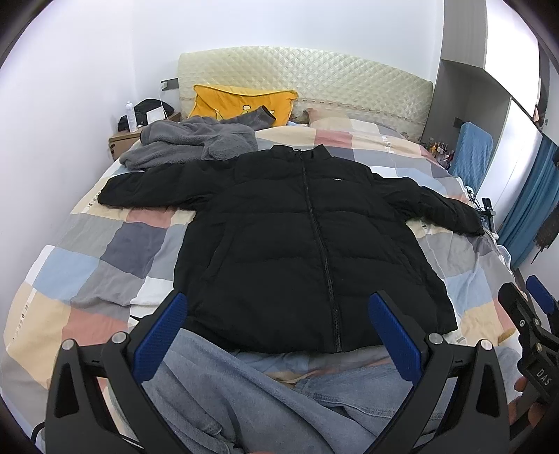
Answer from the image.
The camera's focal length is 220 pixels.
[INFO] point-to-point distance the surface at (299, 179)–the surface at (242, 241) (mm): 296
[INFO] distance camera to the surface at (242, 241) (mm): 414
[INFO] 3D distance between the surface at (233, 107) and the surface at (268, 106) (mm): 207
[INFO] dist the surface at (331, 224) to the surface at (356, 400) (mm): 354
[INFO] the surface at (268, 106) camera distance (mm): 1071
